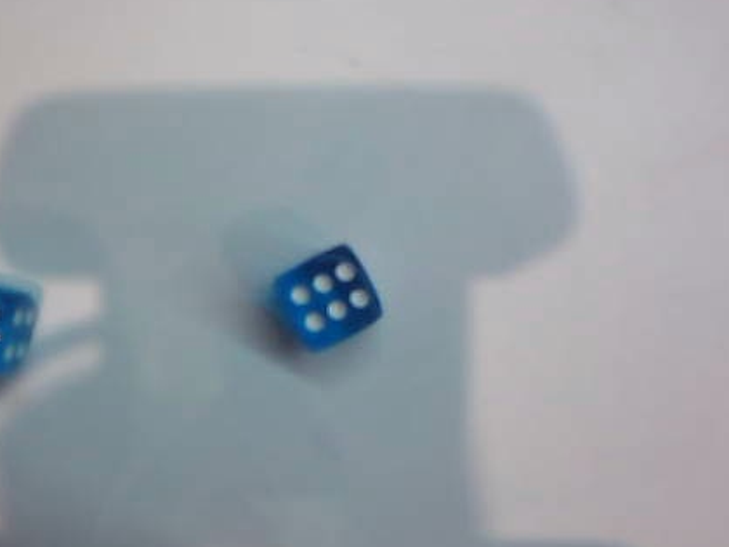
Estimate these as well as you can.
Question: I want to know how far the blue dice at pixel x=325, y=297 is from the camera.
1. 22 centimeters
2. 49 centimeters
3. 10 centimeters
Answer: 3.

